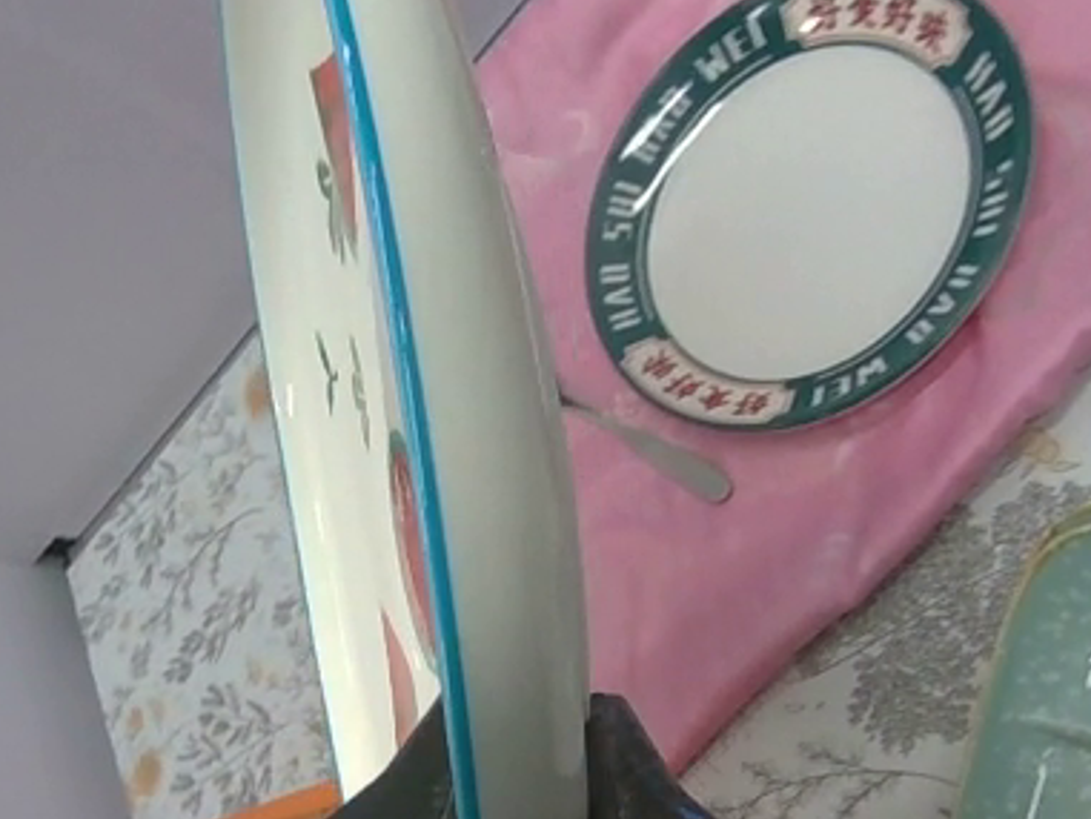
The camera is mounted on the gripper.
is a 41 cm opening between the fingers wide enough for the plate at (811, 187)?
(a) No (b) Yes
Answer: (b)
To place the plate at (811, 187) at the horizontal centre of the image, should we move it left or right?
(a) left (b) right
Answer: (a)
